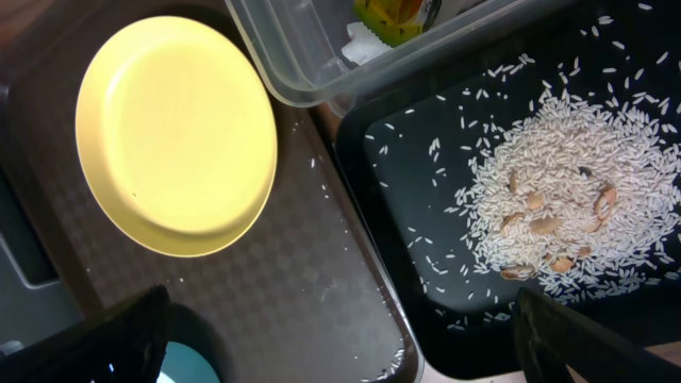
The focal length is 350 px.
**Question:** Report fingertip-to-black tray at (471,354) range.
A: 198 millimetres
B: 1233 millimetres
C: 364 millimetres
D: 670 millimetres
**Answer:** A

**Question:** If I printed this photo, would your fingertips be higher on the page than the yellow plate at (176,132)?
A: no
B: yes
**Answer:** A

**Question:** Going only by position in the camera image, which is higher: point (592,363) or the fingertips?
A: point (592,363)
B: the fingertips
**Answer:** B

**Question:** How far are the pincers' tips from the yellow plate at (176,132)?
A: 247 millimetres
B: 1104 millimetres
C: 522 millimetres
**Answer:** A

